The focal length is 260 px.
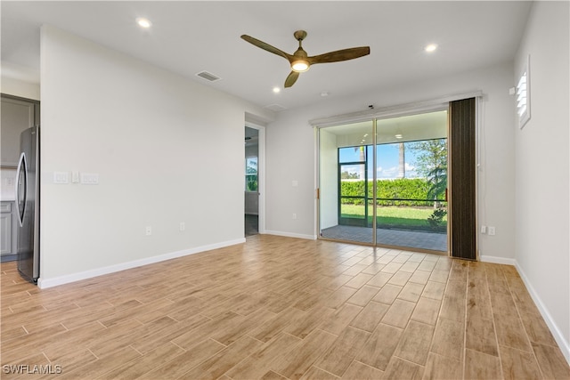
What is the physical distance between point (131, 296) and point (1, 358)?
97 cm

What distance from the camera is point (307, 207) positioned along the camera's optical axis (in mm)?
5562

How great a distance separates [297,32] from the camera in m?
2.89

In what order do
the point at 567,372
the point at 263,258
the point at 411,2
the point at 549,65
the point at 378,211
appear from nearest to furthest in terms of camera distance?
the point at 567,372
the point at 549,65
the point at 411,2
the point at 263,258
the point at 378,211

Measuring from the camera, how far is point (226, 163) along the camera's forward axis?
4.88m

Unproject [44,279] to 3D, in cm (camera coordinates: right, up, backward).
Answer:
(-253, -95, -274)

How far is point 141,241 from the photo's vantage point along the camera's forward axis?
3.60 metres

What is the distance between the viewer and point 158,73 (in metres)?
3.82

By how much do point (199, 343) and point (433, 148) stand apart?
4.42 meters

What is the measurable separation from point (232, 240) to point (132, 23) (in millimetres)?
3533

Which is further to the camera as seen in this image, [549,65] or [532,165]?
[532,165]

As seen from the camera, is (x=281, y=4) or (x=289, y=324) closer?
(x=289, y=324)

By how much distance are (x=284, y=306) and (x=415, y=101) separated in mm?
3903

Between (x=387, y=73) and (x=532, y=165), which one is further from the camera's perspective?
(x=387, y=73)

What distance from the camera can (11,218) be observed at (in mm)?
3840

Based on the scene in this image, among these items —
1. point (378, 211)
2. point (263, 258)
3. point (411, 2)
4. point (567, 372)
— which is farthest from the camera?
point (378, 211)

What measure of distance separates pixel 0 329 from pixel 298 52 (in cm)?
351

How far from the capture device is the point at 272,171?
612cm

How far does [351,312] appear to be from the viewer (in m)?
2.19

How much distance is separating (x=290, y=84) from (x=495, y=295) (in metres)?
3.25

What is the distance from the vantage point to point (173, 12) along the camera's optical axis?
2.61 m

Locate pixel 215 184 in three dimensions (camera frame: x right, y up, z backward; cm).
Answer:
(-124, 10, -468)

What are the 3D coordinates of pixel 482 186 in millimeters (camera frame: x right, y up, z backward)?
(2890, 52, -3809)
